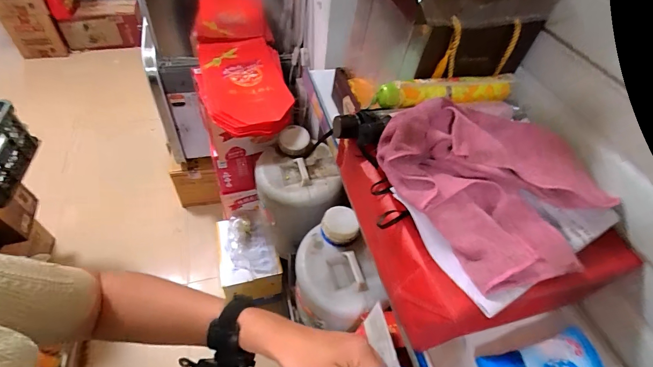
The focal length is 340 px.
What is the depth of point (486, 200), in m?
0.427
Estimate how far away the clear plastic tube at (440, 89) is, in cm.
55.7
